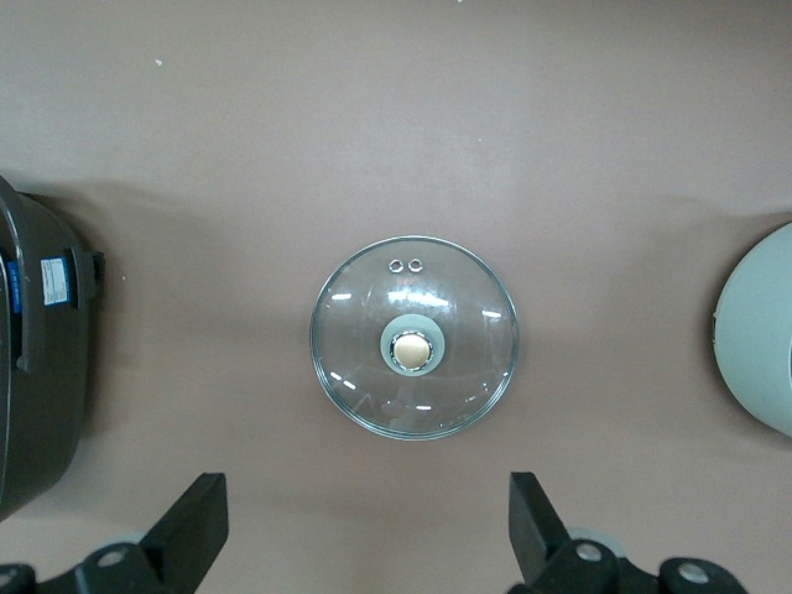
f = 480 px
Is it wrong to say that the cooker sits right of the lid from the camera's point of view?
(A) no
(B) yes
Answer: B
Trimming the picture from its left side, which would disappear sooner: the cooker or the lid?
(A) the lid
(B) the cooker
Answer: B
